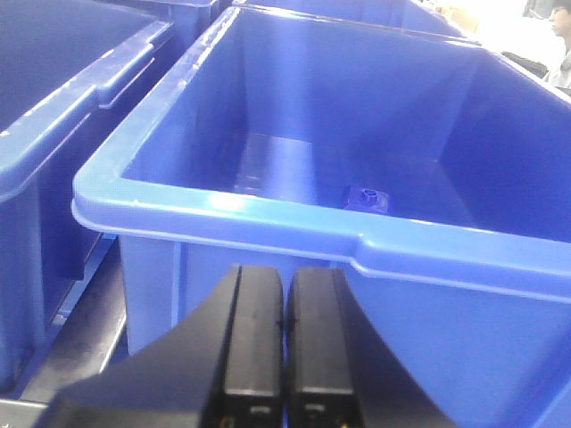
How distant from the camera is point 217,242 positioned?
17.9 centimetres

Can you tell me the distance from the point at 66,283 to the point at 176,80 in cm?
15.0

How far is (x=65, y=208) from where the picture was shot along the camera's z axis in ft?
0.842

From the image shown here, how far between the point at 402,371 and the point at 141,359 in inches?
1.74

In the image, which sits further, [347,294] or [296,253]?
[296,253]

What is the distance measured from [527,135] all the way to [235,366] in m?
0.458

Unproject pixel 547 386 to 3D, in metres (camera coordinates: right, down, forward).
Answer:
(0.139, 0.097, 0.227)

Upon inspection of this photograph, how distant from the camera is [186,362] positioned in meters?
0.073

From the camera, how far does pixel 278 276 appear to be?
0.116 m

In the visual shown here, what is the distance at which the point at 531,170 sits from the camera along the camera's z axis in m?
0.430

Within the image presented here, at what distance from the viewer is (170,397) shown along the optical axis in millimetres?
62

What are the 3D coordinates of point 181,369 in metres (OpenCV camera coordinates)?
(-0.015, 0.028, 0.070)

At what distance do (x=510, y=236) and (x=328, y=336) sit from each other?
13.7 centimetres

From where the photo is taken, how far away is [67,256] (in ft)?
0.915

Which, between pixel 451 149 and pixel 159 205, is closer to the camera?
pixel 159 205

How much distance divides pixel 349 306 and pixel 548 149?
39.5cm

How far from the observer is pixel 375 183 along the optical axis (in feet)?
1.860

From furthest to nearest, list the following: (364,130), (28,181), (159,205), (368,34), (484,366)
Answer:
1. (364,130)
2. (368,34)
3. (484,366)
4. (28,181)
5. (159,205)

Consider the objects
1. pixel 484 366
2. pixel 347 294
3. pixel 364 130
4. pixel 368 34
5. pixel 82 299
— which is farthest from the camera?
pixel 364 130

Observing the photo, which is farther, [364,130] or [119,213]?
[364,130]

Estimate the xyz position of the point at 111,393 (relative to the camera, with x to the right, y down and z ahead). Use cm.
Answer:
(-2.3, 2.7, 6.2)

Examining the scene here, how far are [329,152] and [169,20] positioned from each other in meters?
0.276

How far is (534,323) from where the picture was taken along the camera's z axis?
20.0cm
